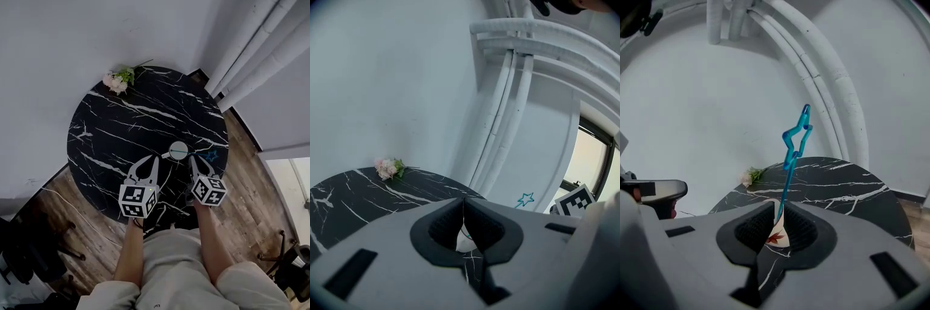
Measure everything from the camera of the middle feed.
Query: Find the real distance, not the image one, between pixel (513, 164) and pixel (485, 129).
A: 23.6 centimetres
B: 46.7 centimetres
C: 16.7 centimetres
D: 33.2 centimetres
Result: B
Query: Find the real distance, not the image one, between the flowers @ (389, 167) and pixel (472, 95).
A: 207.7 centimetres
B: 53.5 centimetres
C: 105.4 centimetres
Result: C
Query: Find the real distance, not the image one, between pixel (430, 160) and pixel (423, 160).
A: 2.4 centimetres
B: 4.6 centimetres
C: 8.8 centimetres
Result: C
